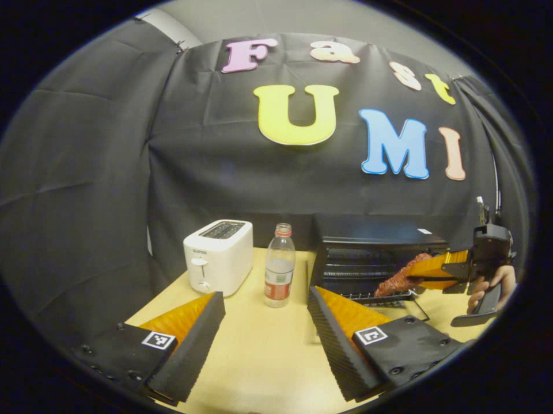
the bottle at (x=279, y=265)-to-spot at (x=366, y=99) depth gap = 10.1 inches.
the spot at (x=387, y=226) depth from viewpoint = 17.8 inches.
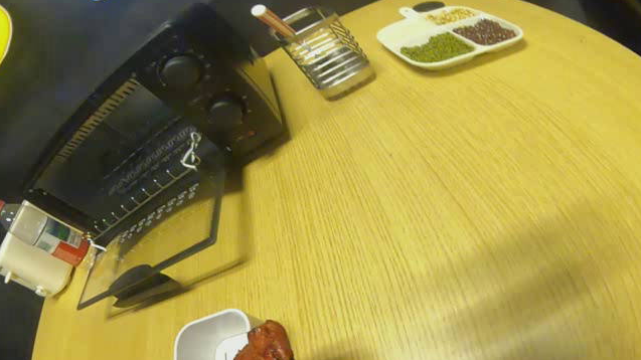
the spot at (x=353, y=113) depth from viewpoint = 12.9 inches.
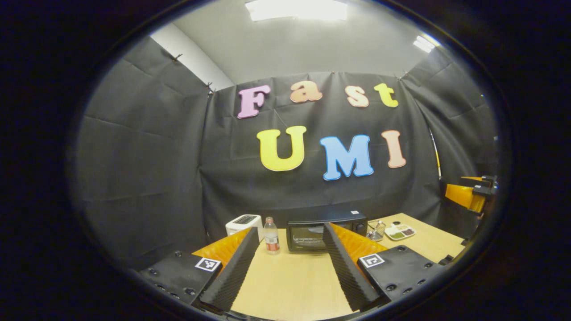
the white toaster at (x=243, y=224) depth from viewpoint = 24.8 inches.
